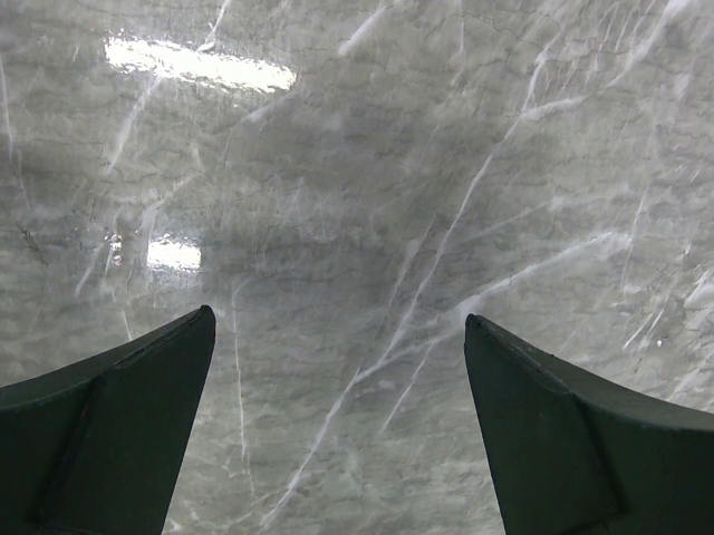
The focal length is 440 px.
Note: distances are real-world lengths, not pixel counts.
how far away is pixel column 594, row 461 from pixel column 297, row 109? around 15.6 cm
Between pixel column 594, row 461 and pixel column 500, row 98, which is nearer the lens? pixel column 594, row 461
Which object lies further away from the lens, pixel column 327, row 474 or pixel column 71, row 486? pixel column 327, row 474
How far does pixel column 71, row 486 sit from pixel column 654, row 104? around 25.1 cm
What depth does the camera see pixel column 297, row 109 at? around 17.6 cm
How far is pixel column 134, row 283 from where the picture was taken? around 18.9 cm
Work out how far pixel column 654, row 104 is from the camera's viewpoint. around 19.8 cm
